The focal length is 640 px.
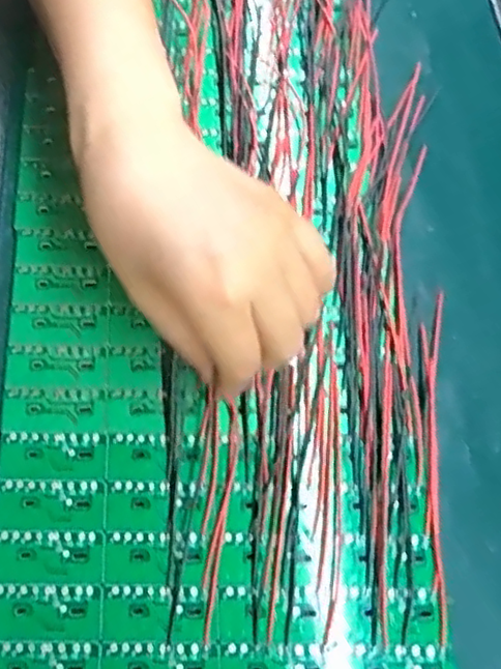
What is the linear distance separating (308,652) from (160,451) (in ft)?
0.32

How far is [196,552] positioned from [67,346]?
10.6 centimetres

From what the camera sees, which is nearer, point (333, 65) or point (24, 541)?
point (24, 541)

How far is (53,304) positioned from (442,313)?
0.20 meters

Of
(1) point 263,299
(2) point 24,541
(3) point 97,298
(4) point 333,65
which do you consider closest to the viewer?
(1) point 263,299

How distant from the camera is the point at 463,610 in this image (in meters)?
0.32

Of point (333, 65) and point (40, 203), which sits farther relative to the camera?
point (333, 65)

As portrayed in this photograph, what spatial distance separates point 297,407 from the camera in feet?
1.03

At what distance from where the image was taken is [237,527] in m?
0.30

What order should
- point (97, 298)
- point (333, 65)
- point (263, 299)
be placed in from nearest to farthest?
point (263, 299)
point (97, 298)
point (333, 65)

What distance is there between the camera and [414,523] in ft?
1.03

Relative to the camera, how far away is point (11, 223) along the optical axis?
311 mm

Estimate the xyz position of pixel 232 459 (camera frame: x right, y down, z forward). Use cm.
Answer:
(-1.1, 5.4, 30.8)

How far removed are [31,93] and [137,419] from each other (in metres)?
0.19

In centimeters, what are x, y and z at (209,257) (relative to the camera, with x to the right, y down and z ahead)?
(-1.5, -2.8, 22.9)

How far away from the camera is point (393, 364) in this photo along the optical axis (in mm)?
327

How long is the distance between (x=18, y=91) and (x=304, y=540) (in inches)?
10.54

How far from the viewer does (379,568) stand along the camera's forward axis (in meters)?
0.31

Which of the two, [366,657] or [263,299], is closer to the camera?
[263,299]

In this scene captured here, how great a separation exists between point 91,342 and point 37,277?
0.04 m

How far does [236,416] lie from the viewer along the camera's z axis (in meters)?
0.31

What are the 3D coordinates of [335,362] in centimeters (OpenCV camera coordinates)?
(3.9, 1.1, 32.5)
